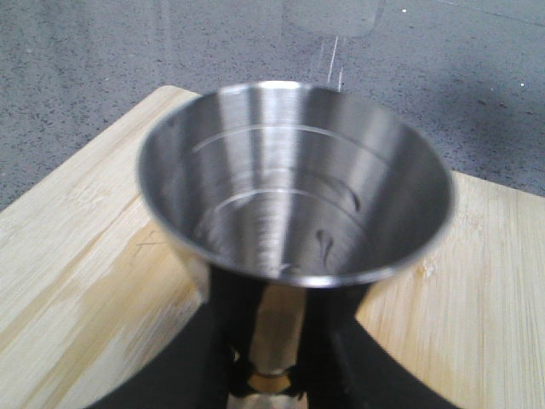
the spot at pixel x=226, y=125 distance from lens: 0.097 m.
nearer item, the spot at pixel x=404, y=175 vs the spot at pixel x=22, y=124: The spot at pixel x=404, y=175.
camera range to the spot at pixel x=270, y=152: 0.106 m.
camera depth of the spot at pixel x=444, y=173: 0.080 m.
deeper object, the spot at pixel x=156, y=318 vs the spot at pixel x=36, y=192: The spot at pixel x=36, y=192.
